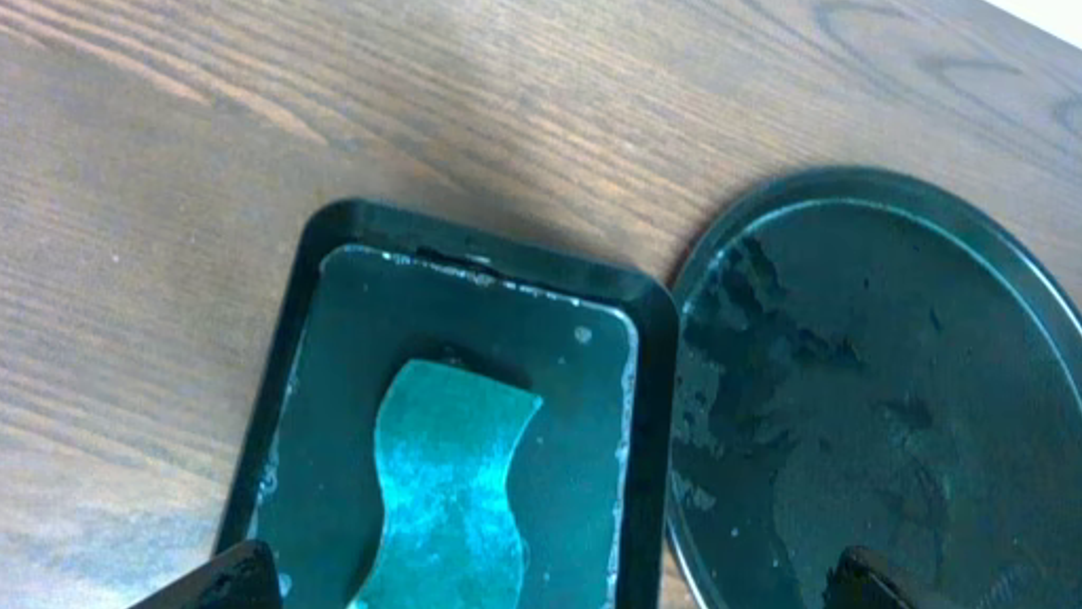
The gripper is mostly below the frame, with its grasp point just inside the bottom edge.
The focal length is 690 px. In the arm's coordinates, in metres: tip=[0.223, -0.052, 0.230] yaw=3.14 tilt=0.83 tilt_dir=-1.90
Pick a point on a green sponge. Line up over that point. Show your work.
Green sponge: at (438, 595)
Where the gripper would land: (386, 568)
Gap right in the image ≈ 0.022 m
Gap up in the image ≈ -0.011 m
Image right, in the arm's axes = (cos(yaw), sin(yaw)) = (cos(3.14), sin(3.14)) = (-1.000, 0.002)
Image up, in the arm's axes = (-sin(yaw), cos(yaw)) = (-0.002, -1.000)
Move = gap right × image right + gap up × image up = 0.022 × (-1.000, 0.002) + (-0.011) × (-0.002, -1.000) = (-0.022, 0.011) m
Goal = tip + move = (0.223, -0.052) + (-0.022, 0.011) = (0.201, -0.041) m
Distance to move = √((-0.022)² + 0.011²) = 0.025 m
Already lined up (within 0.02 m)? 0.025 ≥ 0.02, so no
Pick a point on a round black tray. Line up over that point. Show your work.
Round black tray: at (903, 421)
Where the gripper would land: (386, 568)
Gap right in the image ≈ 0.308 m
Gap up in the image ≈ 0.085 m
Image right, in the arm's axes = (cos(yaw), sin(yaw)) = (cos(3.14), sin(3.14)) = (-1.000, 0.002)
Image up, in the arm's axes = (-sin(yaw), cos(yaw)) = (-0.002, -1.000)
Move = gap right × image right + gap up × image up = 0.308 × (-1.000, 0.002) + 0.085 × (-0.002, -1.000) = (-0.308, -0.084) m
Goal = tip + move = (0.223, -0.052) + (-0.308, -0.084) = (-0.085, -0.136) m
Distance to move = √((-0.308)² + (-0.084)²) = 0.319 m
Already lined up (within 0.02 m)? 0.319 ≥ 0.02, so no
